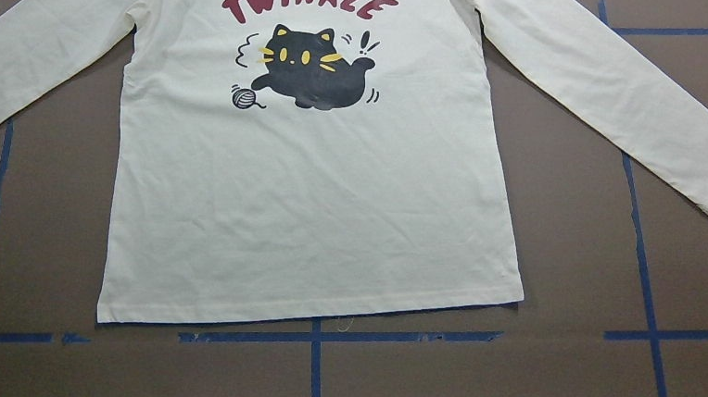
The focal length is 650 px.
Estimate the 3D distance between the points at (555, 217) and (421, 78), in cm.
24.6
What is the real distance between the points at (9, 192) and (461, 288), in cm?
57.4
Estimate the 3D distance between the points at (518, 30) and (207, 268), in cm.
52.0
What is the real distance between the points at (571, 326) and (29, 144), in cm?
70.7
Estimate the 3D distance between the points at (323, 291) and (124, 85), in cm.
37.3
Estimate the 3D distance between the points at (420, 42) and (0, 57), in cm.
56.9
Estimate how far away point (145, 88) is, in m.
0.862
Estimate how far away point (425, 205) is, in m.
0.813
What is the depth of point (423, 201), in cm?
81.5
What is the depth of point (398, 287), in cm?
77.5
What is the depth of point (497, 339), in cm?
76.1
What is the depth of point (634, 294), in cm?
78.2
